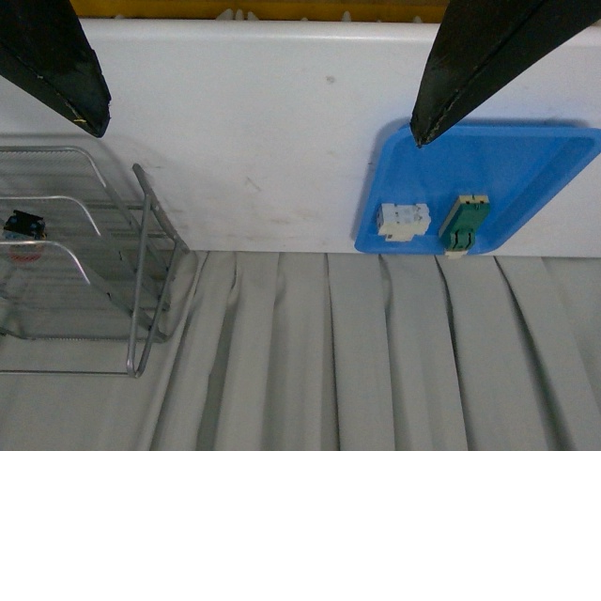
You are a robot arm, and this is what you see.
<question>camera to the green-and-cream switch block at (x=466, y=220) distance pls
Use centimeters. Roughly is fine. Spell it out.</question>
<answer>fifty-eight centimetres</answer>
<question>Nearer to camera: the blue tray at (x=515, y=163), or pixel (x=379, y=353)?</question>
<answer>the blue tray at (x=515, y=163)</answer>
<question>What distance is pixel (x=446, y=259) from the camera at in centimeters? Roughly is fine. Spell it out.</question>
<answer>seventy-four centimetres</answer>
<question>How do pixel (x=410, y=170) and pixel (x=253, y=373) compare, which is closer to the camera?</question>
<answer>pixel (x=410, y=170)</answer>
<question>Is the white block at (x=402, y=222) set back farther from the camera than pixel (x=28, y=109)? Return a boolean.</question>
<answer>true</answer>
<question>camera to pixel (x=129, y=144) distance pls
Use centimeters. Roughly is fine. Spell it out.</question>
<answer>forty-nine centimetres</answer>
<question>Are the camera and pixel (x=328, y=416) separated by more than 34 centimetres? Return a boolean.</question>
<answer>true</answer>
